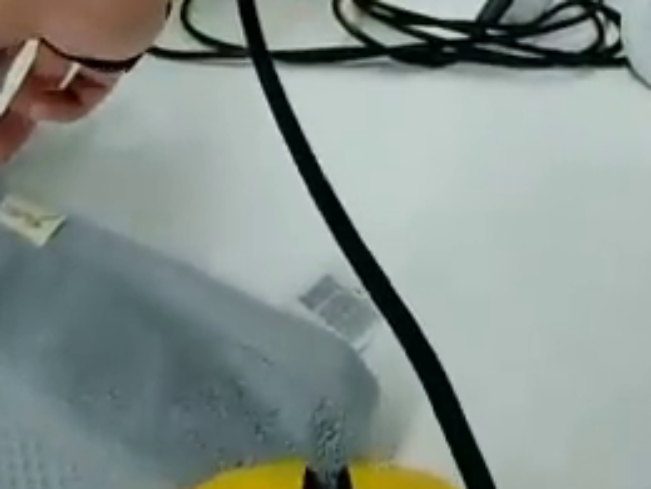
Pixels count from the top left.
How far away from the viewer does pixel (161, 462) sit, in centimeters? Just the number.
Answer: 12.3
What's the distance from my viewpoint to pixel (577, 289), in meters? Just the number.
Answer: 0.158
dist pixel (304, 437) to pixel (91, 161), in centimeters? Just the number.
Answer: 15.4
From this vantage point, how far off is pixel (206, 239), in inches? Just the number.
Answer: 7.1
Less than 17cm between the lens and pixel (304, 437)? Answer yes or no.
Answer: Yes.
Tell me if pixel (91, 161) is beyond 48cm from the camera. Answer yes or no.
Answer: No.
